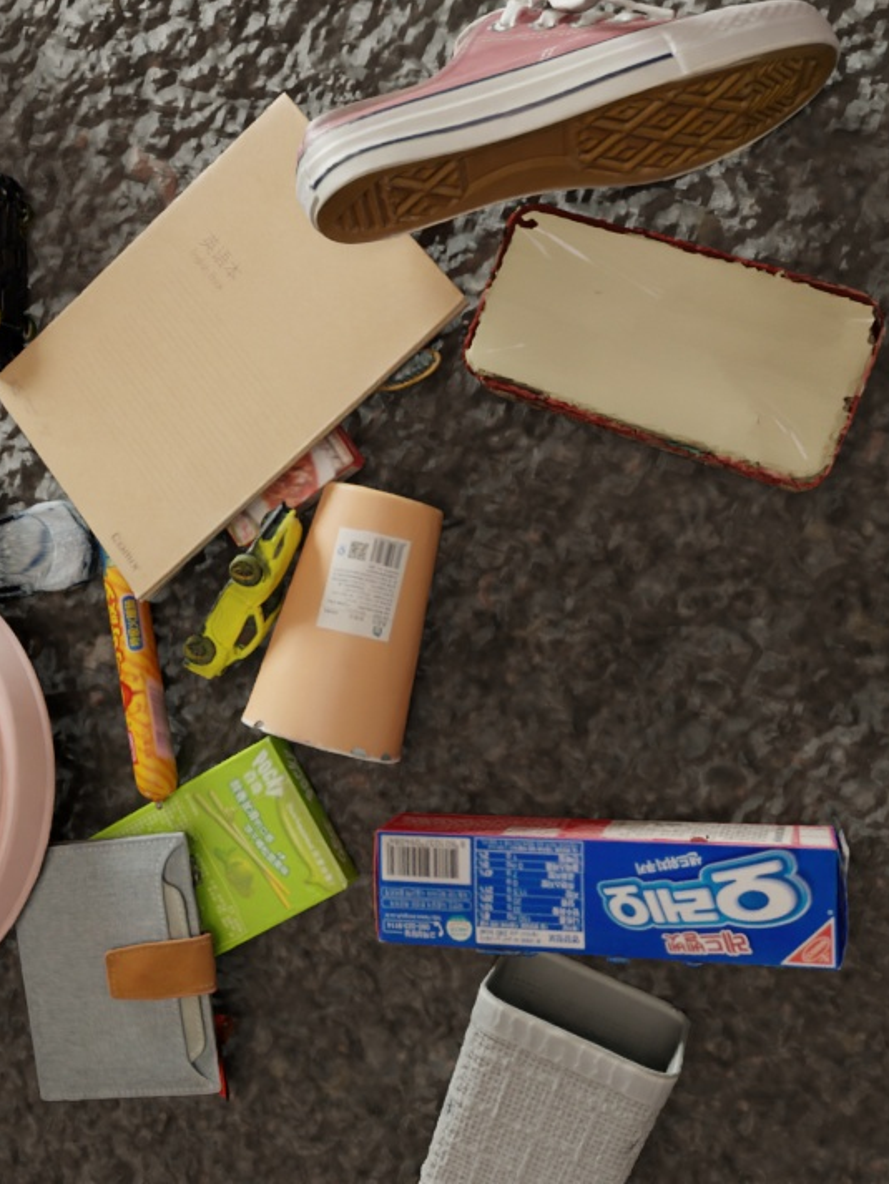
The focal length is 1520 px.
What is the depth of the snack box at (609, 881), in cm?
69.9
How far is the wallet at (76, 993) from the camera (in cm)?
76.2
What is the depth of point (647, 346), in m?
0.636
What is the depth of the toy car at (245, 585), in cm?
74.2
